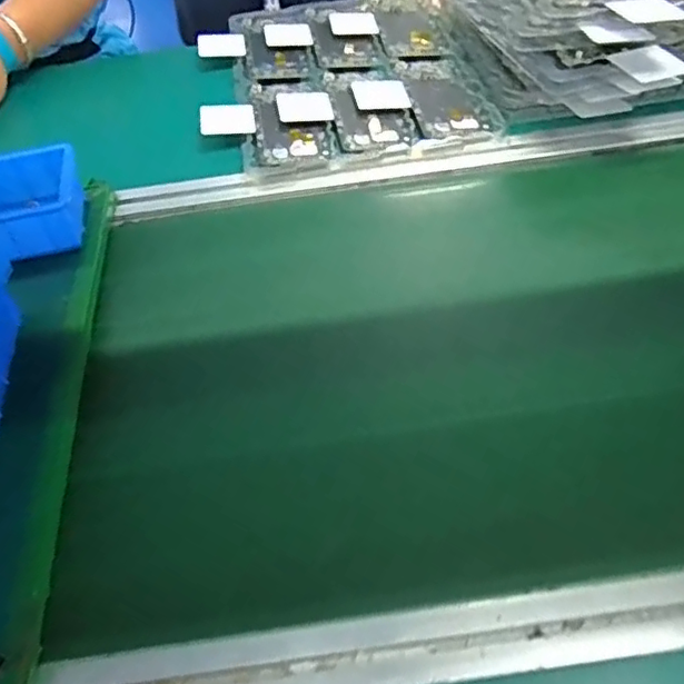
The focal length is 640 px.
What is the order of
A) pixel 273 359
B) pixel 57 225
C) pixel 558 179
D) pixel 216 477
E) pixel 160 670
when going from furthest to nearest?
pixel 558 179
pixel 57 225
pixel 273 359
pixel 216 477
pixel 160 670

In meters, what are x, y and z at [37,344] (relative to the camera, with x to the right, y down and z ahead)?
(-0.246, 0.002, 0.511)

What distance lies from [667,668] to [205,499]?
299 mm

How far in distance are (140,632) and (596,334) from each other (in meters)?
0.38

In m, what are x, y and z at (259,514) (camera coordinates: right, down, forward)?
(-0.056, 0.118, 0.435)

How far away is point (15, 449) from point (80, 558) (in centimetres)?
10.1

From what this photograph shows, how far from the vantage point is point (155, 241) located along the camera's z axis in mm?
621

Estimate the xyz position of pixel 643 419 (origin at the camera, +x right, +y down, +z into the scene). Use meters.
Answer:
(0.217, 0.056, 0.459)

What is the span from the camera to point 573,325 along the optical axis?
0.48 meters

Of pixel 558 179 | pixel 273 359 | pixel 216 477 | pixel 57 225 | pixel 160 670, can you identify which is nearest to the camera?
pixel 160 670

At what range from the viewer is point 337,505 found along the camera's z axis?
44.6cm

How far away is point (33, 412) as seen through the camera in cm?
47.8

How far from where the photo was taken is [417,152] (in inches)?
25.69

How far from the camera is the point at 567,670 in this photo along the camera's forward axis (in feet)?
1.19

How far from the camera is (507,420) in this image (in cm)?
47.2

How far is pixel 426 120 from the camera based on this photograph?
2.198 ft

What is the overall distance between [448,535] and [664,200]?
0.38 meters

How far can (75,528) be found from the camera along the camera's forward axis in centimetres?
42.7

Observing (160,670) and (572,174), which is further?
(572,174)

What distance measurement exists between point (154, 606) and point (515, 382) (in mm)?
293

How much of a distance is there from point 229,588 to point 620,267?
423 mm

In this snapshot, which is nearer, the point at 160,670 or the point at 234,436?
the point at 160,670

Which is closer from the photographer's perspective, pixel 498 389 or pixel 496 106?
pixel 498 389
